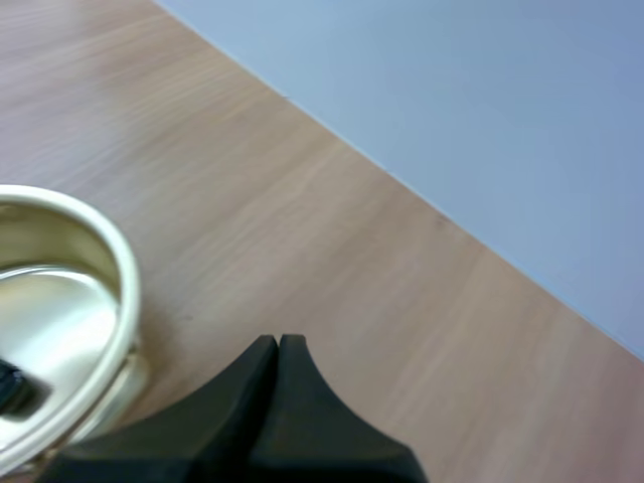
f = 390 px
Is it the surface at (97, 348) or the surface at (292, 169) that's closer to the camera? the surface at (97, 348)
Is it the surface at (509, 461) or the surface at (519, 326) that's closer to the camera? the surface at (509, 461)
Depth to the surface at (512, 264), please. 0.365 meters
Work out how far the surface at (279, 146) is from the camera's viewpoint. 0.387 meters
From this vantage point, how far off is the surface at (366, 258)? 0.339 meters
